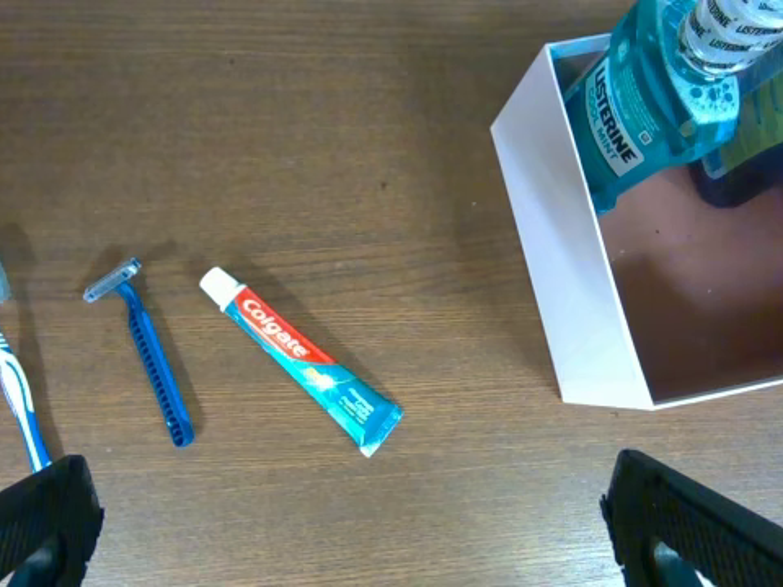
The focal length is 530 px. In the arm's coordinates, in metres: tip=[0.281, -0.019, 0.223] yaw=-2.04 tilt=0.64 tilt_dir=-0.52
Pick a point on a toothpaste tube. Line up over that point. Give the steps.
Toothpaste tube: pixel (361, 410)
Spot straight below the gripper: (338, 421)
Offset right in the picture ~ 0.013 m
Offset up in the picture ~ 0.007 m
Picture right, in the arm's axes = (cos(yaw), sin(yaw)) = (cos(-2.04), sin(-2.04)) = (-0.452, -0.892)
Picture up, in the arm's axes = (-sin(yaw), cos(yaw)) = (0.892, -0.452)
Move = offset right * picture right + offset up * picture up = 0.013 * (-0.452, -0.892) + 0.007 * (0.892, -0.452) = (0.000, -0.015) m
Target = tip + move = (0.281, -0.019) + (0.000, -0.015) = (0.281, -0.034) m
Length of the move = sqrt(0.000**2 + (-0.015)**2) = 0.015 m
Lined up before moving (within 0.02 m)? 0.015 < 0.02, so yes
